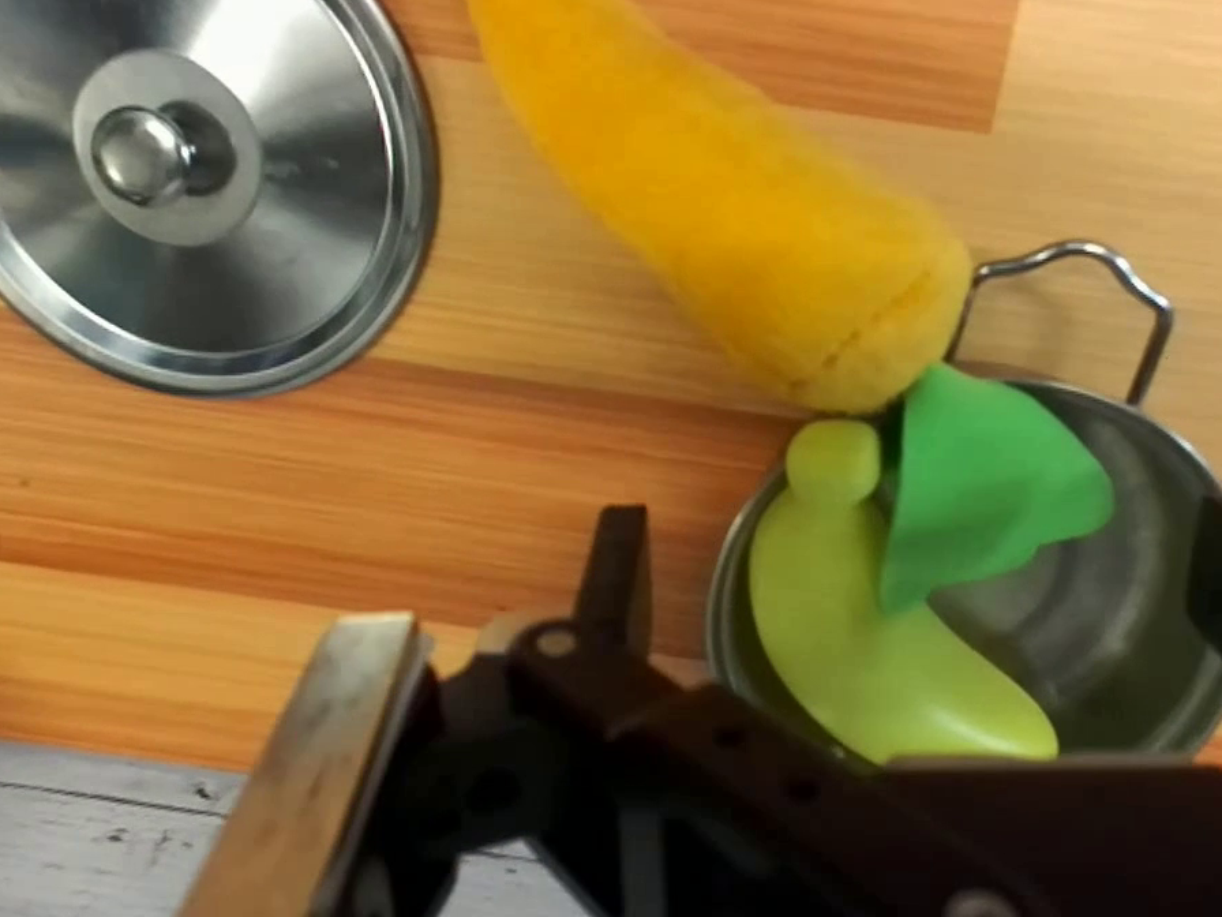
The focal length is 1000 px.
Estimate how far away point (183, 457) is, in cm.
22.1
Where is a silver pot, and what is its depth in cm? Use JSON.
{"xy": [1112, 616], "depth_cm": 20.6}
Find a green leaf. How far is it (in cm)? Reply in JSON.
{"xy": [988, 479], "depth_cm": 17.6}
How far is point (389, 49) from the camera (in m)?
0.185
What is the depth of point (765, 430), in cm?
21.2
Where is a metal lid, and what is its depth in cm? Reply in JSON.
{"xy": [304, 249], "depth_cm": 19.9}
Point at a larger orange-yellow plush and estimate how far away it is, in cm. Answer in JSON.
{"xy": [715, 193], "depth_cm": 16.7}
